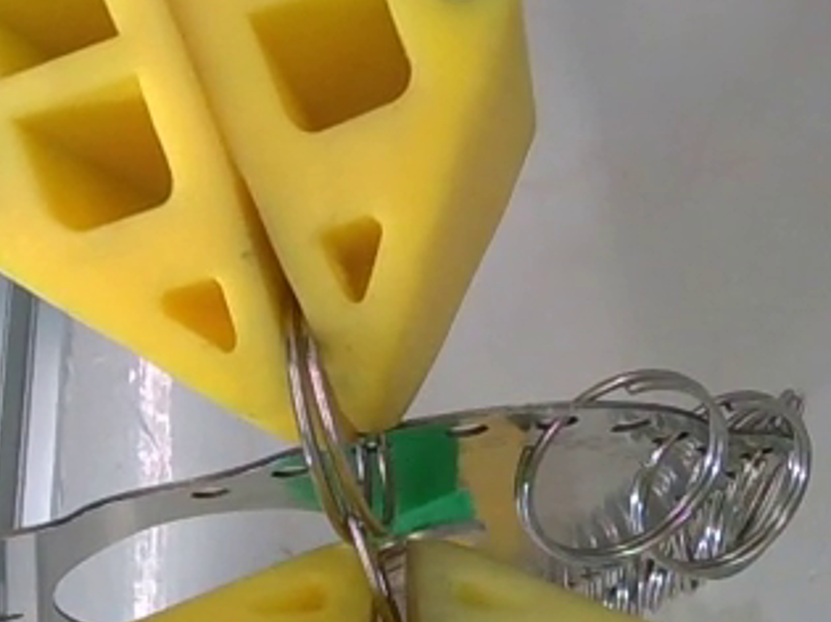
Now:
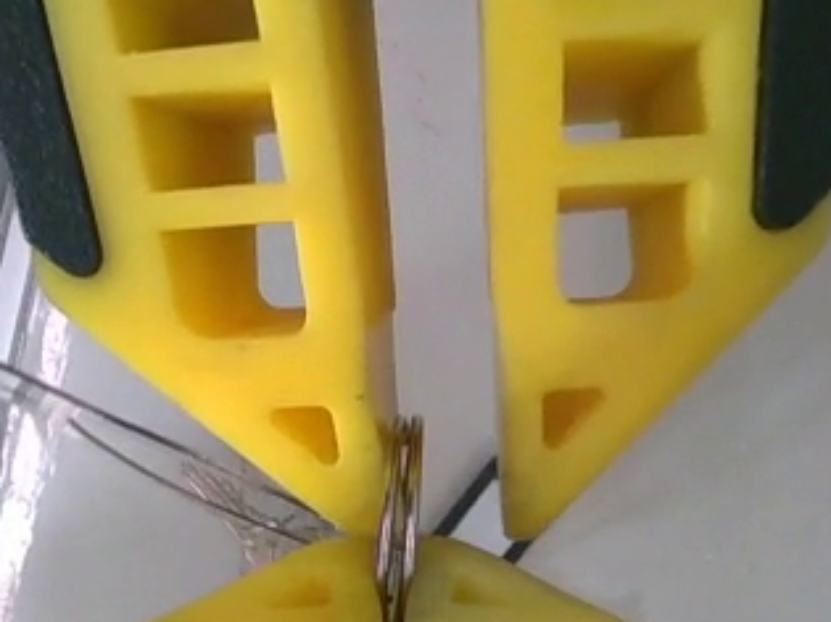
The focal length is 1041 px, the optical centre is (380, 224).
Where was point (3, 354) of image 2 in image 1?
[44, 516]
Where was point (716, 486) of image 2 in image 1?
[798, 496]
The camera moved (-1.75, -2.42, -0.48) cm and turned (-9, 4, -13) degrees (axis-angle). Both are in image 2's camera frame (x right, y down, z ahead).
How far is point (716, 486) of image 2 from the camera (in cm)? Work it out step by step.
Match in image 1: (798, 496)
Lens distortion: small
Without the rotation = (798, 496) rotated by (9, -4, 13) degrees = (655, 397)
Parallax in y = 397 - 486 = -89 px
Pixels from centre = 397 - 224 = 173 px
Depth = (focal length * move down - pixels from centre * move ahead) / parallax = (1041 * (-2.42) - 173 * (-0.48)) / (-89) = (-2519.22 - (-83.04)) / (-89) = -2436.18 / (-89) = 27.4 cm
